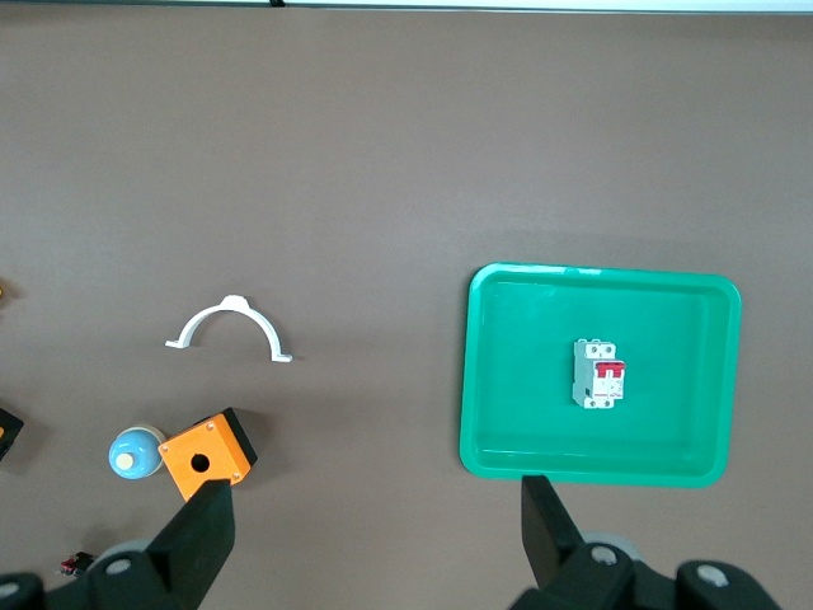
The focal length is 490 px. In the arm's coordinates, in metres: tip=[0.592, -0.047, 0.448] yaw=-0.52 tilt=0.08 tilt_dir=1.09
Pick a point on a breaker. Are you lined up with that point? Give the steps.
Breaker: at (597, 367)
Where the gripper would land: (399, 341)
Offset right in the picture ≈ 0.224 m
Offset up in the picture ≈ -0.026 m
Picture right, in the arm's axes = (cos(yaw), sin(yaw)) = (cos(-0.52), sin(-0.52)) = (0.868, -0.497)
Picture up, in the arm's axes = (-sin(yaw), cos(yaw)) = (0.497, 0.868)
Move = offset right * picture right + offset up * picture up = 0.224 * (0.868, -0.497) + (-0.026) * (0.497, 0.868) = (0.182, -0.134) m
Target = tip + move = (0.592, -0.047) + (0.182, -0.134) = (0.774, -0.181) m
Distance to move = sqrt(0.182^2 + (-0.134)^2) = 0.226 m
Lined up (within 0.02 m)? 0.226 >= 0.02, so no
